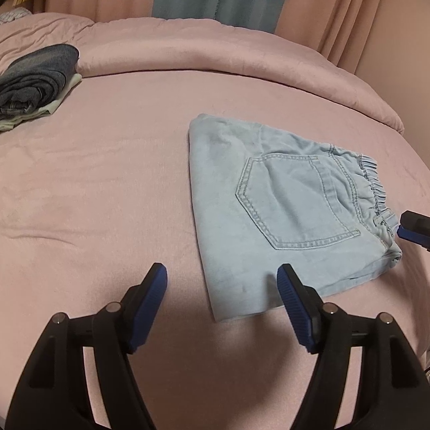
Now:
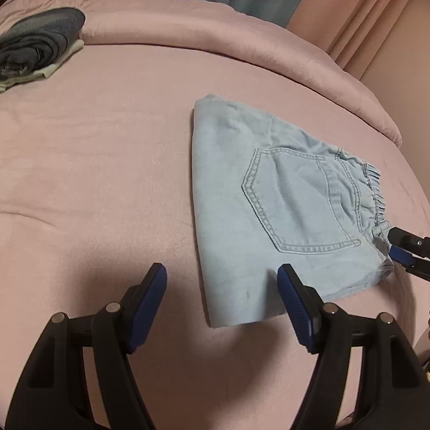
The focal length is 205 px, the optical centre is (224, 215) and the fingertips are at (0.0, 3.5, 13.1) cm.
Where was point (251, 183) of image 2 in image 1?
[244, 190]
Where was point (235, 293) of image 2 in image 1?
[232, 289]
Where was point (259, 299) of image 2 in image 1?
[256, 293]
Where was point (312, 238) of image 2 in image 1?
[308, 234]
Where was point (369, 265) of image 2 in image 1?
[370, 254]
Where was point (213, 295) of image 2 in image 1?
[213, 292]
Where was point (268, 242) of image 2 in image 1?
[264, 242]
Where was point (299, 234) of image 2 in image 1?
[295, 232]
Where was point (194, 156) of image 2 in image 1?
[192, 172]
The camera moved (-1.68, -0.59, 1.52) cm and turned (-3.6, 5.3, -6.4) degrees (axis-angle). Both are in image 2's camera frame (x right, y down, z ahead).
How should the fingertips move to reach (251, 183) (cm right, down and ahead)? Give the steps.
Same point in image 1: (244, 190)
Lens distortion: small
With the camera's turn undone = (244, 190) rotated by (3.6, -5.3, 6.4) degrees = (228, 178)
Parallax in x = 228 - 251 = -23 px
Pixels from centre = 228 - 224 = 4 px
Depth = (focal length · move right - pixels from centre · move ahead) / parallax = (205 · (-1.68) - 4 · 1.52) / (-23) = (-344.4 - 6.08) / (-23) = -350.48 / (-23) = 15.2 cm
Right of the camera = (x - centre x) · depth / focal length = (251 - 224) · 15.2 / 205 = 2.0 cm
Down from the camera = (y - centre y) · depth / focal length = (183 - 215) · 15.2 / 205 = -2.4 cm
From the fingertips = (right, down, depth) - fingertips = (2.0, -2.4, 15.2) - (0.0, 3.5, 13.1) = (2.0, -5.9, 2.1) cm
Between the fingers? no
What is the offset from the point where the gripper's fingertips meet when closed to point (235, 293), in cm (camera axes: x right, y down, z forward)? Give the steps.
Same point in image 1: (232, 289)
Lens distortion: small
With the camera's turn undone = (232, 289) rotated by (3.6, -5.3, 6.4) degrees = (206, 274)
Parallax in x = 206 - 235 = -29 px
Pixels from centre = 206 - 224 = -18 px
Depth = (focal length · move right - pixels from centre · move ahead) / parallax = (205 · (-1.68) - (-18) · 1.52) / (-29) = (-344.4 - (-27.36)) / (-29) = -317.04 / (-29) = 10.9 cm
Right of the camera ≈ 0.6 cm
Down from the camera ≈ 4.4 cm
From the fingertips = (right, down, depth) - fingertips = (0.6, 4.4, 10.9) - (0.0, 3.5, 13.1) = (0.6, 0.9, -2.2) cm
Between the fingers? yes
